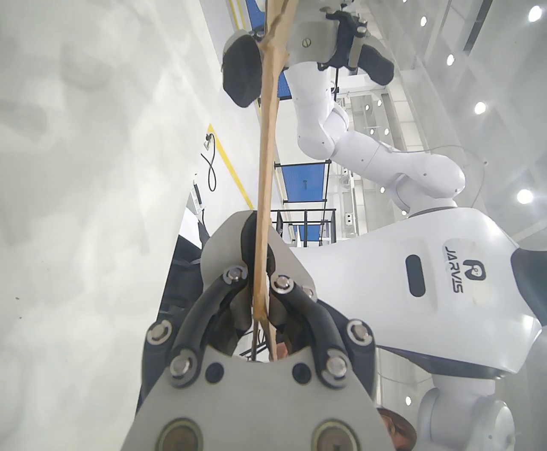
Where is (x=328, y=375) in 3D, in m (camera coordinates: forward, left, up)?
(0.055, -0.019, -0.041)

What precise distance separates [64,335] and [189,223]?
682mm

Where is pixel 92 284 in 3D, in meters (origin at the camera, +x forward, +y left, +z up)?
(0.209, 0.180, -0.058)

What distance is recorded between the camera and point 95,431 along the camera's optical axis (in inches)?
7.62

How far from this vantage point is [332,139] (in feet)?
1.49

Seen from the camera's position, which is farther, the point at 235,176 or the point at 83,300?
the point at 235,176

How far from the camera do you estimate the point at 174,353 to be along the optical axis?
0.06m

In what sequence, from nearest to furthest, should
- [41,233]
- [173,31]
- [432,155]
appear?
[41,233] → [173,31] → [432,155]

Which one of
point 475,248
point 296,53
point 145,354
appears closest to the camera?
point 145,354

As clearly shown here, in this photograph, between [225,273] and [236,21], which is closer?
[225,273]

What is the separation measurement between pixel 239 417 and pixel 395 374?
16.339 ft

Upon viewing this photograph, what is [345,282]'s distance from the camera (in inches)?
16.18

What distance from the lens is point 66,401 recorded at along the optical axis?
6.73 inches

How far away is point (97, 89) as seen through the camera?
208 mm

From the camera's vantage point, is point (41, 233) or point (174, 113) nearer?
point (41, 233)

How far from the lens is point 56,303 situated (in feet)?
0.57

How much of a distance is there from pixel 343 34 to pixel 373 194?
17.348 feet

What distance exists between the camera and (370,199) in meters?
4.78

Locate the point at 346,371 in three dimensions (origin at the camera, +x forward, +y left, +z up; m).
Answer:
(0.056, -0.024, -0.040)

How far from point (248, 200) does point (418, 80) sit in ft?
15.83

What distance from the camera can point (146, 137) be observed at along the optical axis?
0.931 feet

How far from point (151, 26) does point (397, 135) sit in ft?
18.48

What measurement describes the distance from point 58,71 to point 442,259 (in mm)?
527
